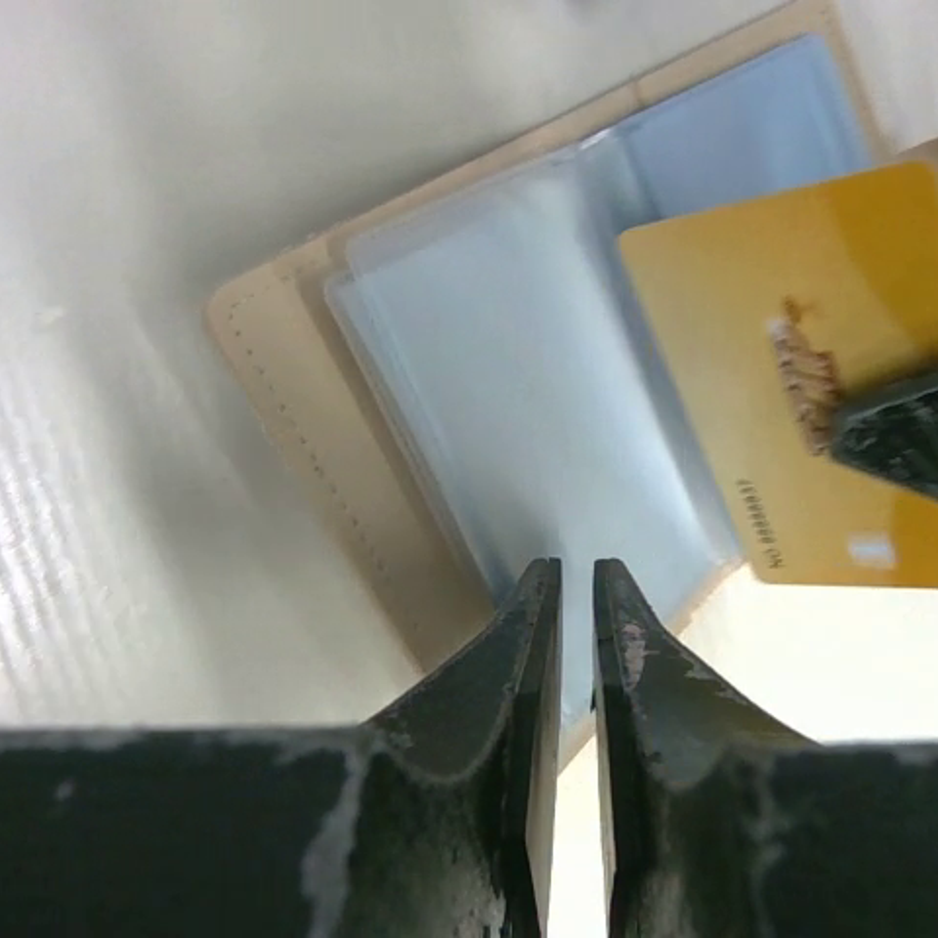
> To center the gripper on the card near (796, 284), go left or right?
right
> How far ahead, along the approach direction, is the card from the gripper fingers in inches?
1.2 inches
